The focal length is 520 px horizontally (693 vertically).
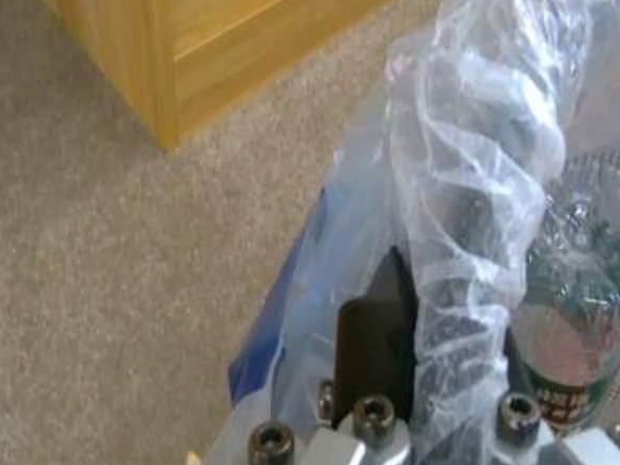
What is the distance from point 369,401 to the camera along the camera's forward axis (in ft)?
0.331

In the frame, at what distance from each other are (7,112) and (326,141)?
0.374 meters

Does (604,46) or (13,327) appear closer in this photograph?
(604,46)

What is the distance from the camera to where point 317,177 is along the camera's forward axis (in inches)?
25.59

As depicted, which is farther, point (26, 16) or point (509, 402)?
point (26, 16)

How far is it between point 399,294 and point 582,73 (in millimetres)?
71

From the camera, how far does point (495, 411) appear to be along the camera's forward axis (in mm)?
101

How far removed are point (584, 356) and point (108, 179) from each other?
21.56 inches

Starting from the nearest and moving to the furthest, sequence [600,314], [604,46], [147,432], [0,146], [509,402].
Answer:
[509,402] < [604,46] < [600,314] < [147,432] < [0,146]

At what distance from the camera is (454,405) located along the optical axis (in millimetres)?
102

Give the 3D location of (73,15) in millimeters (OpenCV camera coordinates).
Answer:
(-280, -192, 664)

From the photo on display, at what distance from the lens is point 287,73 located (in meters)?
0.702

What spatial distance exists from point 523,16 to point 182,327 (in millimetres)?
465

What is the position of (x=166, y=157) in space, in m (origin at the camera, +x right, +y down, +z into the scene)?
(-0.167, -0.064, 0.637)

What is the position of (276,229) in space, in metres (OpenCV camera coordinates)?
(-0.037, -0.001, 0.612)

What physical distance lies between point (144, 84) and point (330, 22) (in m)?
0.255

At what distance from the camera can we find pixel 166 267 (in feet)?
1.869

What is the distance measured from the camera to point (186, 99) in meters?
0.601

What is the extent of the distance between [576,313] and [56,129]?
61.5cm

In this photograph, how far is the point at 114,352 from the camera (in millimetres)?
515

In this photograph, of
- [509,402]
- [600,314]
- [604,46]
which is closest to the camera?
[509,402]

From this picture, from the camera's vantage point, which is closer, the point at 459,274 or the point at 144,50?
the point at 459,274

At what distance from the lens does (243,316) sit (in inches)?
21.59
